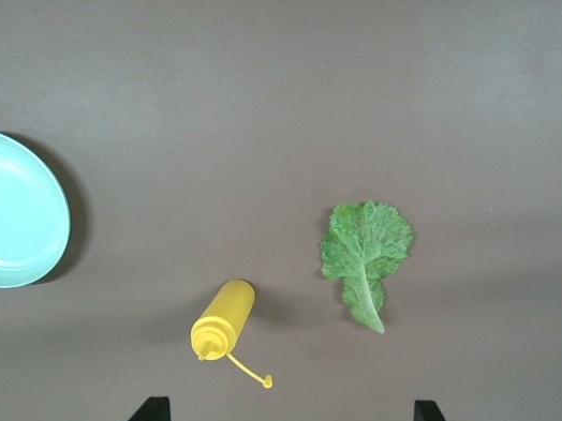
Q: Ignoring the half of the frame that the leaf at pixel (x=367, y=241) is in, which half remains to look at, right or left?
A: left
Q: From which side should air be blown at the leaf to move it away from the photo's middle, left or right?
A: left
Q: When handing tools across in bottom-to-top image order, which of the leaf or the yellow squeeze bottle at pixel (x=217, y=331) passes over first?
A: the yellow squeeze bottle
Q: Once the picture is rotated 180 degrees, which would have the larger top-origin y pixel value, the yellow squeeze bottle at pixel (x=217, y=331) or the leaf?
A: the leaf
